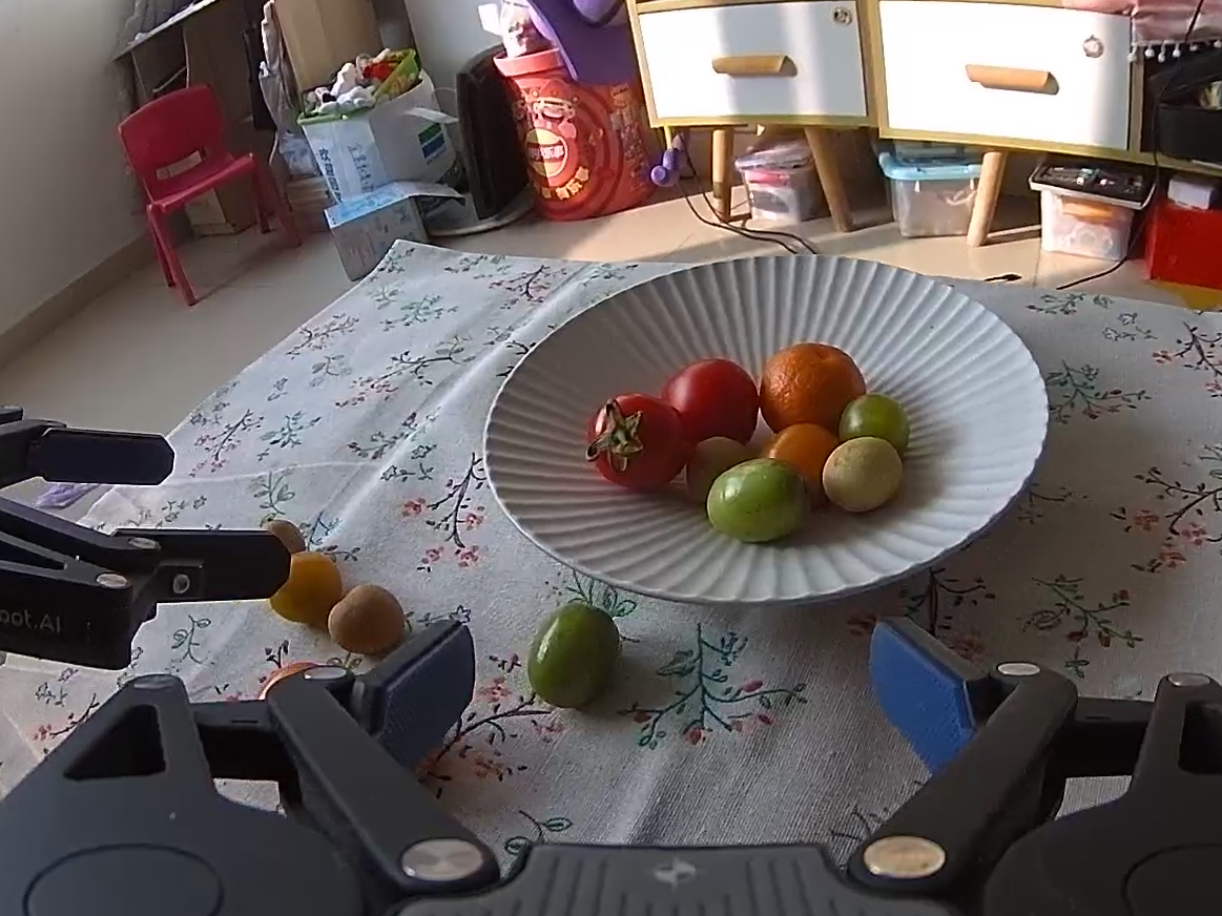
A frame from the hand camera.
Input: Does a leftward nudge carry the floral cloth at x=1204, y=535 toward the centre or away from the centre of the image? Answer in JSON.
Output: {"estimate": "toward the centre"}
Input: In an upside-down mirrored copy of this picture, flipped only top to bottom, which half holds the part of the floral cloth at x=1204, y=535: left or right? Answer in JSON.
Output: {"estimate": "right"}
